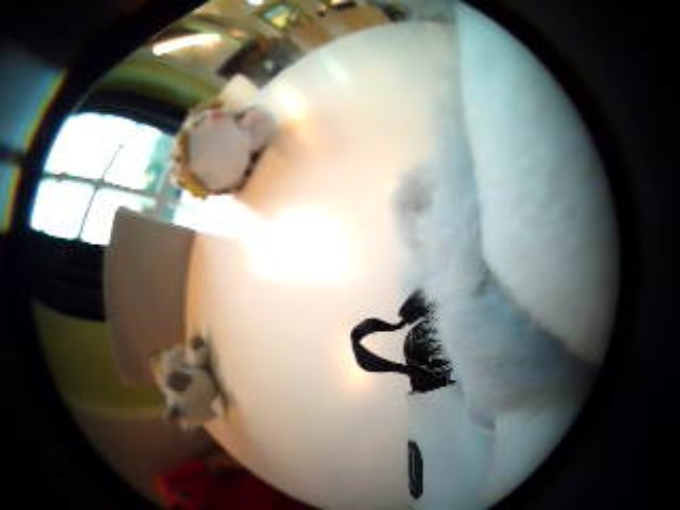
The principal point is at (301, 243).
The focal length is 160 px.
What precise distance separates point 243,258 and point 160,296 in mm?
244

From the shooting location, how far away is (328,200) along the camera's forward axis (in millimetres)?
81

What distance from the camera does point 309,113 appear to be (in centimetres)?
10.2

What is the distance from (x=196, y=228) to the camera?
25.5cm

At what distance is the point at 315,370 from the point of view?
0.072 m

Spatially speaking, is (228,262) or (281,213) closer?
(281,213)

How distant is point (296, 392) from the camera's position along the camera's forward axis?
0.255 feet

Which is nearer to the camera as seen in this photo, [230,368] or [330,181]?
[330,181]

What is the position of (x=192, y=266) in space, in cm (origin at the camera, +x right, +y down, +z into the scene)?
(-18.7, 3.9, 24.7)

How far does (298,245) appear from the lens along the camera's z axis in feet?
0.298

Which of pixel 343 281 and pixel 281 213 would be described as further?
pixel 281 213

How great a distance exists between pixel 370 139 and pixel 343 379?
4.57 inches

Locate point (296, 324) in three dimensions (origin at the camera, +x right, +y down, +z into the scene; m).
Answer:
(-0.003, 0.044, 0.085)

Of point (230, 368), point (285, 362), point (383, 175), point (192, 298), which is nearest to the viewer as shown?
point (383, 175)

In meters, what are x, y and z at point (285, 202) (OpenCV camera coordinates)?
(-0.010, -0.026, 0.103)

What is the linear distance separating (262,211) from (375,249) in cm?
8.6

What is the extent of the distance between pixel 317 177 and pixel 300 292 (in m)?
0.064

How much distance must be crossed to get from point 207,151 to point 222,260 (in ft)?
0.343

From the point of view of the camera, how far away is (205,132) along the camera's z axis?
0.314ft

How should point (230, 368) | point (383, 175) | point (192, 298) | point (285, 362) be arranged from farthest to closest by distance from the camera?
point (192, 298)
point (230, 368)
point (285, 362)
point (383, 175)

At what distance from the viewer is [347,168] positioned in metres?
0.076

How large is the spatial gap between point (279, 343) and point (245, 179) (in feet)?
0.469

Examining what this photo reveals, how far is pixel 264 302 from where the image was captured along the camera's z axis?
0.105 m
